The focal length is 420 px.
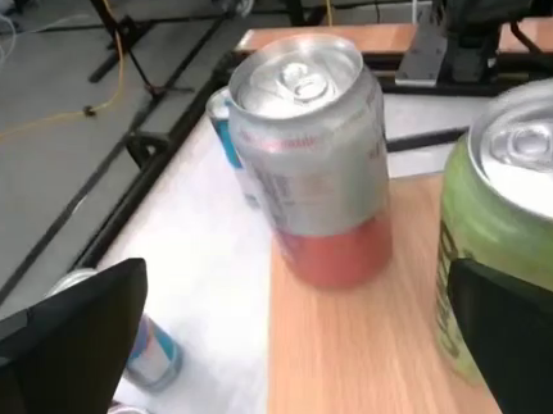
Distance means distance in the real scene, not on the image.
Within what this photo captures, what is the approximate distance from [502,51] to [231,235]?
409 millimetres

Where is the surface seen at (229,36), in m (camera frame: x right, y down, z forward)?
(-0.301, -1.070, 2.575)

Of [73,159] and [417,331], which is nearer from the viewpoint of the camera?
[417,331]

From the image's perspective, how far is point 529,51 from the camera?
517 millimetres

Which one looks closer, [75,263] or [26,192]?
[75,263]

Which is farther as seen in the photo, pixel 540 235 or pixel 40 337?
pixel 540 235

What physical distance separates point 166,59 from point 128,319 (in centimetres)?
277.9

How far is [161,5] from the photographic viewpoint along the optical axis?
3.190 metres

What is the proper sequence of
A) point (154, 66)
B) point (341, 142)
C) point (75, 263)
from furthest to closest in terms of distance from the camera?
1. point (154, 66)
2. point (75, 263)
3. point (341, 142)

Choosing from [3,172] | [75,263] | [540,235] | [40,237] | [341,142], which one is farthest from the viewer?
[3,172]

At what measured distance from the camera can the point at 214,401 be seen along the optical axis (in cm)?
36.0

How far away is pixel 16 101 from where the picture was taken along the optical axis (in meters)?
2.790

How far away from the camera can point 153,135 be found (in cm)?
59.1

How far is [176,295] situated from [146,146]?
26.0 centimetres

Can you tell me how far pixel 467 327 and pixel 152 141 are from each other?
0.554 meters

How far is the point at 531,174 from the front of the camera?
109mm

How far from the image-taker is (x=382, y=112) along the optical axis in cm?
17.0

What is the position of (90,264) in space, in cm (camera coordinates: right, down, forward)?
(-22.4, 7.0, 48.8)

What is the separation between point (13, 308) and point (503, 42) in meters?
1.841

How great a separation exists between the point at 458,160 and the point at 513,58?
1.573 feet

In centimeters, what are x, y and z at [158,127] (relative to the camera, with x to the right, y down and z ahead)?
(-62.2, -41.8, 214.7)

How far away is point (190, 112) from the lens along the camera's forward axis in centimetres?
62.3

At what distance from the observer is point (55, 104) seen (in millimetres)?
2613
